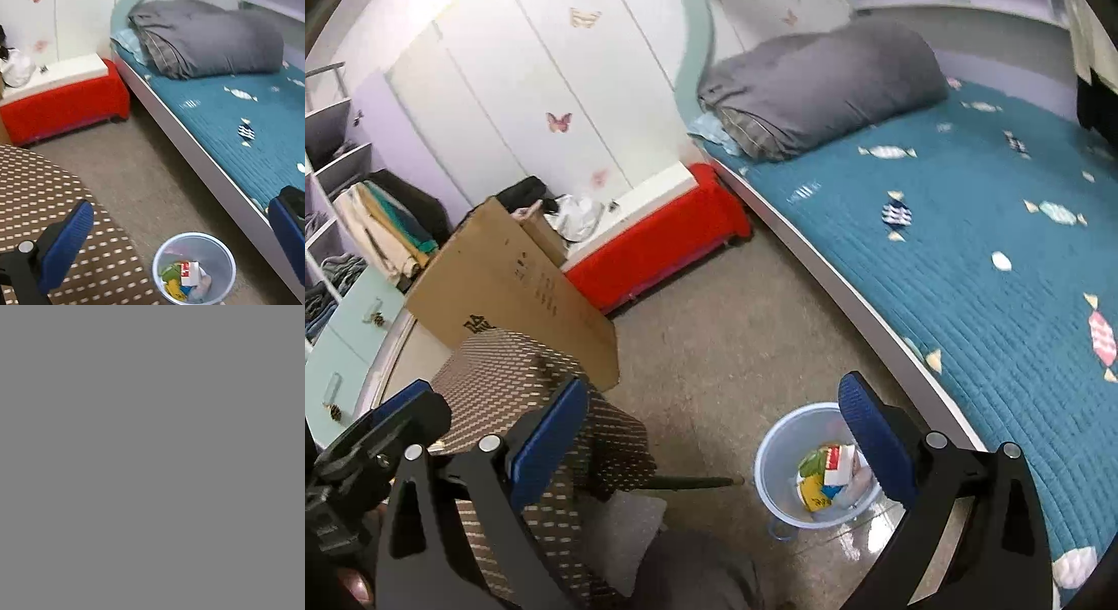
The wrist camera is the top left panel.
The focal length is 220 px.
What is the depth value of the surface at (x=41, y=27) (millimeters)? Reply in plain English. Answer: Measured from the camera, the surface at (x=41, y=27) is 1064 mm away.
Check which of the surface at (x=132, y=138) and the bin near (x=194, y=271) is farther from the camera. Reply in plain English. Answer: In terms of distance to the camera, between the surface at (x=132, y=138) and the bin near (x=194, y=271) the larger belongs to the surface at (x=132, y=138).
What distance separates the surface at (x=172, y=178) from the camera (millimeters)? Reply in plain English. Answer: The surface at (x=172, y=178) lies at roughly 1129 mm from the camera.
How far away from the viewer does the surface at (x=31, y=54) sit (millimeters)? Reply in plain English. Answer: The z-distance from the camera to the surface at (x=31, y=54) is 1153 mm.
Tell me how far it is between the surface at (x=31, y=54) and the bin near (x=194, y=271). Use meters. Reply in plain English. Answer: Measured point to point, the surface at (x=31, y=54) and the bin near (x=194, y=271) are 1.50 m apart.
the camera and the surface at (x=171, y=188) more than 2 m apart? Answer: no
